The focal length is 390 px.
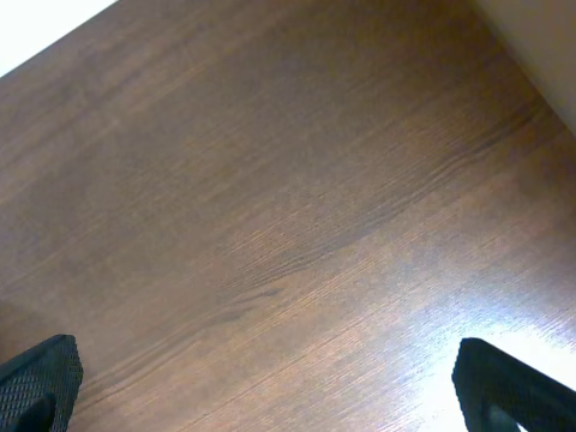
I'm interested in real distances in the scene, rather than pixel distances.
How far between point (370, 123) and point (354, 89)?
0.046 metres

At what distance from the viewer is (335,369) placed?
43.2 centimetres

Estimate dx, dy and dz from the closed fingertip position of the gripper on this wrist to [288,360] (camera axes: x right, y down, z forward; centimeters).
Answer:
(0.6, 12.6, 33.9)

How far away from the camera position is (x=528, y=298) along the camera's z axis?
1.431 ft

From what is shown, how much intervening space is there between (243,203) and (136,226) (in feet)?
0.431

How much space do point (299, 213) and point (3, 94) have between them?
41.4 centimetres

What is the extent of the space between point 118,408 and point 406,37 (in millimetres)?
552

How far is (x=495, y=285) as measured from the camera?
17.27 inches

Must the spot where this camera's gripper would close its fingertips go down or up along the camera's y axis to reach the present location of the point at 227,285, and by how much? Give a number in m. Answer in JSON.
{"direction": "down", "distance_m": 0.045}

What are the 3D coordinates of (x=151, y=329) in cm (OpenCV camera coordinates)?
(-15.7, 13.1, 44.1)

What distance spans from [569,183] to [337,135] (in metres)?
0.263

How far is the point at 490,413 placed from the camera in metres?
0.084

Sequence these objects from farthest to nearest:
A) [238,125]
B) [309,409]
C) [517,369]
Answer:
[238,125] → [309,409] → [517,369]

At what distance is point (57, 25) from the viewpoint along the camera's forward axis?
47.0 cm

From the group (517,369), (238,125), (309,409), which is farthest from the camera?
(238,125)

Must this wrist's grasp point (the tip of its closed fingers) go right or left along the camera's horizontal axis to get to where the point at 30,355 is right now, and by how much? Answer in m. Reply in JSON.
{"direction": "left", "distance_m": 0.047}

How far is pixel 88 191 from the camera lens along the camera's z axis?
46.3 cm

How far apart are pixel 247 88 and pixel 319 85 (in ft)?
0.287

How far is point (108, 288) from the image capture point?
448 mm

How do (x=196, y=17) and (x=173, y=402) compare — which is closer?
(x=173, y=402)

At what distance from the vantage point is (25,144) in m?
0.473

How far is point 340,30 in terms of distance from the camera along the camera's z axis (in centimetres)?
48.0

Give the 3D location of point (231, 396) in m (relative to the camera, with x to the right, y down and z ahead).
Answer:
(-0.064, 0.201, 0.430)

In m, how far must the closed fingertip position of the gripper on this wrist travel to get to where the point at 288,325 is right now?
0.355

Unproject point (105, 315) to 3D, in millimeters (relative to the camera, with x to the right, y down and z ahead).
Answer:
(-215, 116, 444)

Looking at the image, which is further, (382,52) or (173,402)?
(382,52)

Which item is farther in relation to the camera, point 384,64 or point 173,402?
point 384,64
